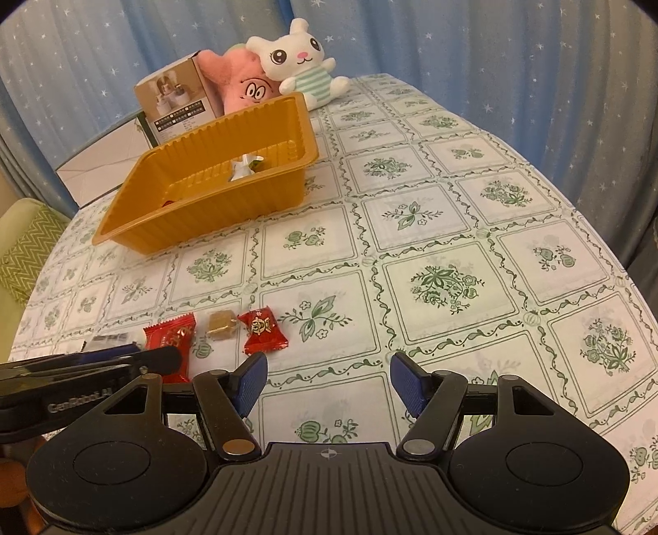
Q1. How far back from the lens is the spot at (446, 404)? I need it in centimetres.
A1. 7.3 centimetres

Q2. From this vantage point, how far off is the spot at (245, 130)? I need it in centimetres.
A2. 38.9 centimetres

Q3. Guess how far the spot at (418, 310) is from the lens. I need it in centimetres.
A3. 20.4 centimetres

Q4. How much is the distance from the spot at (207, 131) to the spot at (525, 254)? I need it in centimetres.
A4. 42.3 centimetres

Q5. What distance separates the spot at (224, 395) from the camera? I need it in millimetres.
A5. 78 millimetres

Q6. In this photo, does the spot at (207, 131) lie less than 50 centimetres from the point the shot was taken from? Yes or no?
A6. Yes

